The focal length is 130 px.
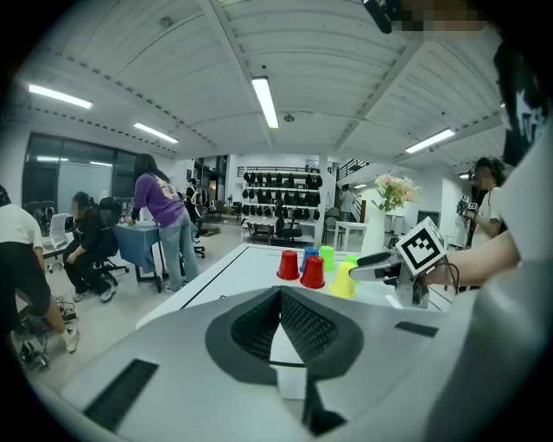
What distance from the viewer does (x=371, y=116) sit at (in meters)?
1.75

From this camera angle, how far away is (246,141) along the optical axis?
11.699 feet

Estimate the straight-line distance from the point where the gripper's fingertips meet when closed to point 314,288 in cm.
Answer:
27.4

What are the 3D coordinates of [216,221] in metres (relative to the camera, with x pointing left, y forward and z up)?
(2.266, 4.633, 0.036)

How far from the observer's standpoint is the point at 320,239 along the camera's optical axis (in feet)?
11.36

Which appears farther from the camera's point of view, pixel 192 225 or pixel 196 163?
pixel 196 163

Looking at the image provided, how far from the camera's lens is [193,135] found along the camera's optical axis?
2.90 m

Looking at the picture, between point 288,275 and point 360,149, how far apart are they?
4.45 m

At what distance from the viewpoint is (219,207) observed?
4.56 metres

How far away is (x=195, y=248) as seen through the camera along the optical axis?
89.87 inches

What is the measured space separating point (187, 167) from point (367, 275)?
6.33 meters

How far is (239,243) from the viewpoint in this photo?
3157mm

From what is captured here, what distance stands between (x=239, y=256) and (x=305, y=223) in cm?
283.1

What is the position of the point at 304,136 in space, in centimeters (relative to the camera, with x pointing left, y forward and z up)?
(-76.2, 315.3, 235.3)

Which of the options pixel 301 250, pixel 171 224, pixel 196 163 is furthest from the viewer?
pixel 196 163

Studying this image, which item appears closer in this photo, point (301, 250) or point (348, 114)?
point (301, 250)

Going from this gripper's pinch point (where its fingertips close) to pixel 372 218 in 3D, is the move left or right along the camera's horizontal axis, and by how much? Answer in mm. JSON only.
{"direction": "right", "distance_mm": 413}

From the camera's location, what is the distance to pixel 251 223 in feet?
8.50

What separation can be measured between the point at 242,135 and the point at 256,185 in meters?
1.53

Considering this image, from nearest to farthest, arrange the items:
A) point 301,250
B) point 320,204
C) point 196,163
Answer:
point 301,250
point 320,204
point 196,163

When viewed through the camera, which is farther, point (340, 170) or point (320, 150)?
point (340, 170)

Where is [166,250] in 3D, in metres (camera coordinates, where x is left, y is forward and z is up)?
(1.096, 1.051, -0.283)

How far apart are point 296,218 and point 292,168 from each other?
7.140 feet

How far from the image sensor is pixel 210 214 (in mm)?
4583

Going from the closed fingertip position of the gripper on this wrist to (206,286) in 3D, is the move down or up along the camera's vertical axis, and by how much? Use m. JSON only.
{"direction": "down", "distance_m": 0.119}

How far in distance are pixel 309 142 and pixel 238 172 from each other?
2.64 m

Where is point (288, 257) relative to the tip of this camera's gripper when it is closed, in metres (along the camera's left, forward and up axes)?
(-0.025, 0.264, -0.051)
